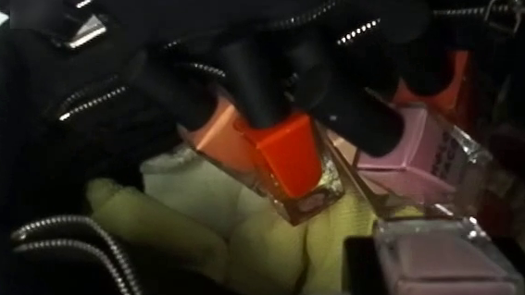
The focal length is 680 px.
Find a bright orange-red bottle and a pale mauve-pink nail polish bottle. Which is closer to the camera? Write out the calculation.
Bright orange-red bottle: pixel (295, 150), depth ≈ 25.8 cm
Pale mauve-pink nail polish bottle: pixel (444, 265), depth ≈ 14.5 cm
Comparison: 14.5 < 25.8
Answer: pale mauve-pink nail polish bottle
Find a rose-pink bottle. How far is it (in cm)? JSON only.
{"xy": [422, 155], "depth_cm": 22.9}
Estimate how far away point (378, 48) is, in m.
0.245
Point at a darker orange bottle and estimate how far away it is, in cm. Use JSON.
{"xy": [452, 92], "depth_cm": 24.0}
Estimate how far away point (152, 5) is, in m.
0.237
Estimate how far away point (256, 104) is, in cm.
24.8
